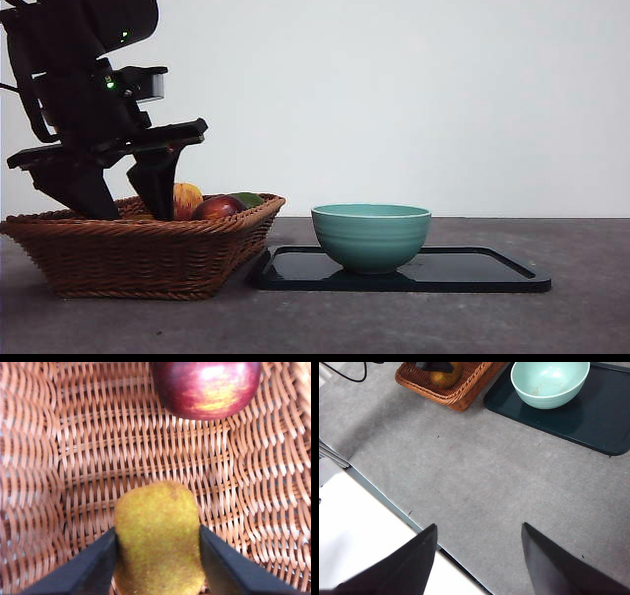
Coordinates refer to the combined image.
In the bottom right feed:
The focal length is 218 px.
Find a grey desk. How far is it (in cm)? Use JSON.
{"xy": [479, 473], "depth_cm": 37.4}
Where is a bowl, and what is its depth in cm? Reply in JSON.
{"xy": [550, 380], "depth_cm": 40.4}
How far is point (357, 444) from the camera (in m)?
0.50
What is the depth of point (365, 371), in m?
0.60
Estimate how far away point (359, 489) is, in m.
0.44
